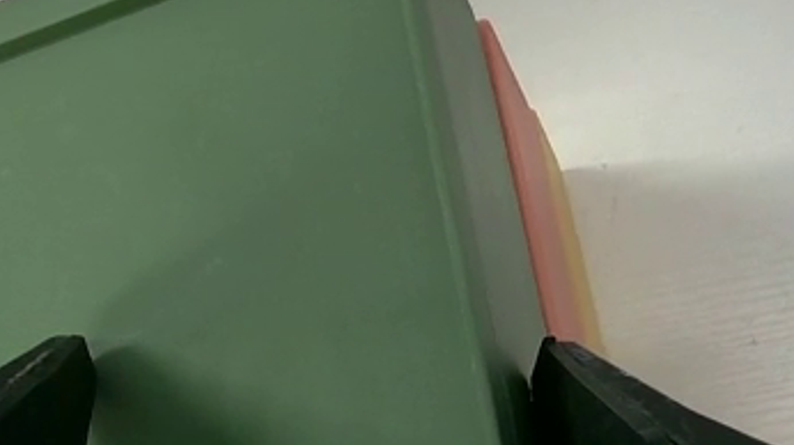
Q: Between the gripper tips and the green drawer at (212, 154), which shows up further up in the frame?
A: In the frame, the green drawer at (212, 154) appears further up.
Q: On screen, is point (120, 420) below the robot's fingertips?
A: Yes.
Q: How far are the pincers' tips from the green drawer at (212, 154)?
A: The green drawer is located 1.5 in from the end effector's fingertips.
